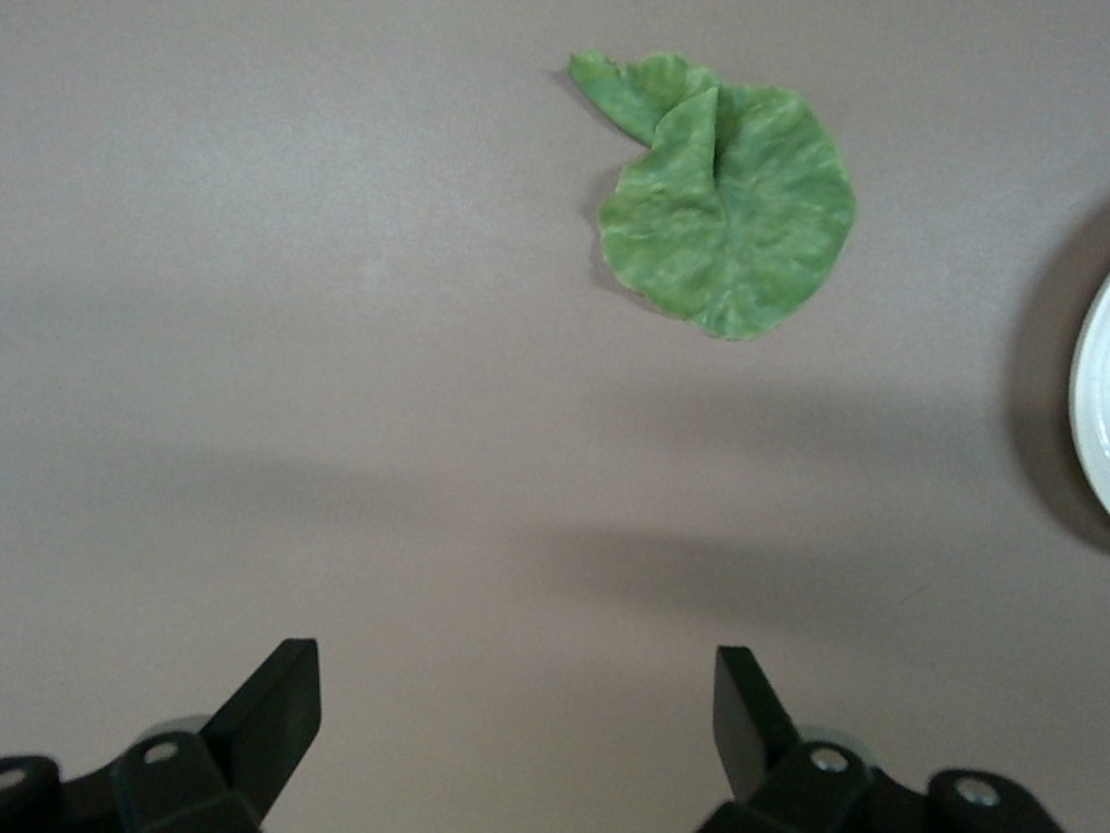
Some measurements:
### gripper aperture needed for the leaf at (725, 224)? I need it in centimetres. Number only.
9.8

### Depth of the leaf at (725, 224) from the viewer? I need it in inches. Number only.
11.9

